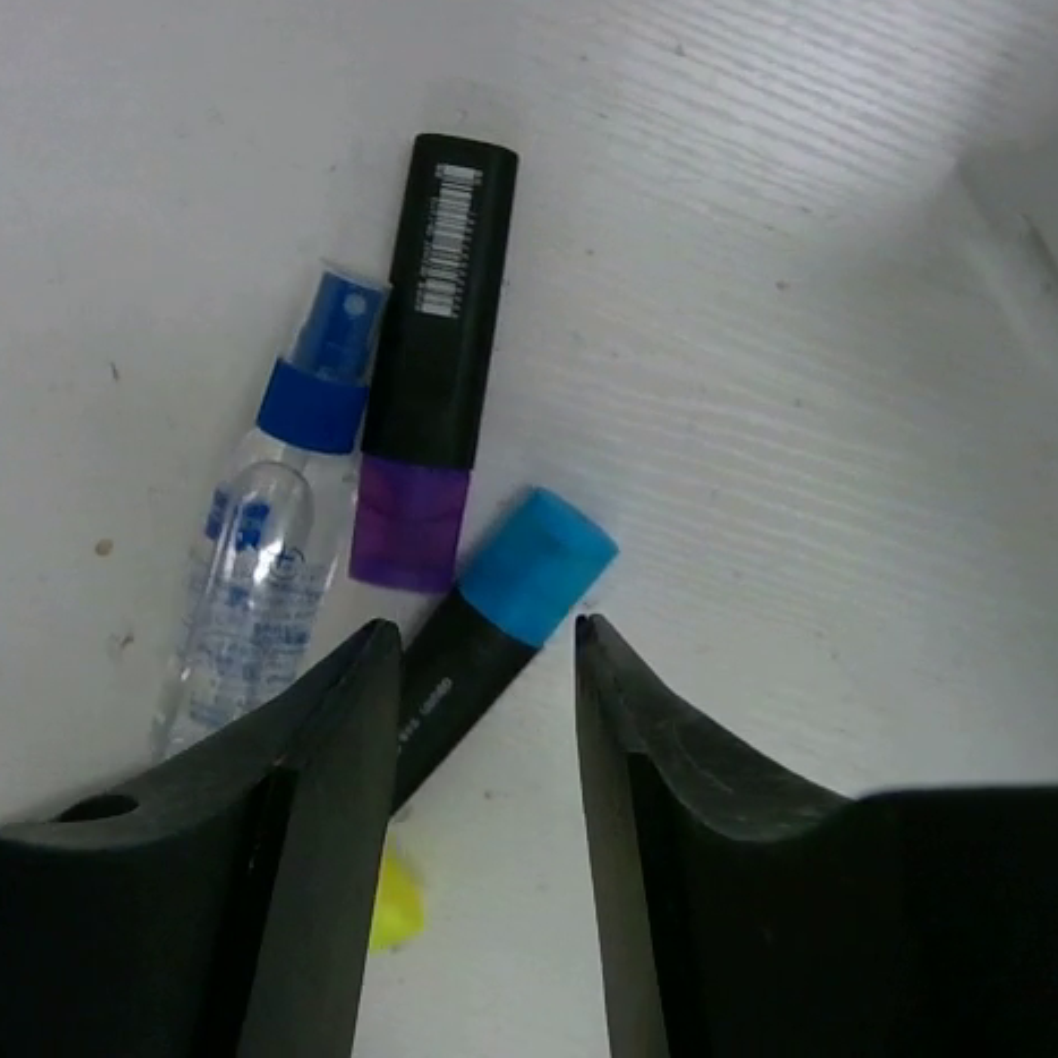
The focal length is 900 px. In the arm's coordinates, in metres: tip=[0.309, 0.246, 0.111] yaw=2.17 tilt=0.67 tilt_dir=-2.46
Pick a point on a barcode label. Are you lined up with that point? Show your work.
Barcode label: pixel (451, 214)
Going straight down, the gripper lands at: (516, 544)
Error right in the image ~ -0.013 m
Error up in the image ~ 0.075 m
Image right, in the arm's axes = (cos(yaw), sin(yaw)) = (cos(2.17), sin(2.17)) = (-0.564, 0.826)
Image up, in the arm's axes = (-sin(yaw), cos(yaw)) = (-0.826, -0.564)
Move = error right * image right + error up * image up = -0.013 * (-0.564, 0.826) + 0.075 * (-0.826, -0.564) = (-0.055, -0.053) m
New position = tip + move = (0.309, 0.246) + (-0.055, -0.053) = (0.254, 0.193) m
Length of the move = sqrt((-0.055)**2 + (-0.053)**2) = 0.076 m
Lined up (within 0.02 m)? 0.076 >= 0.02, so no
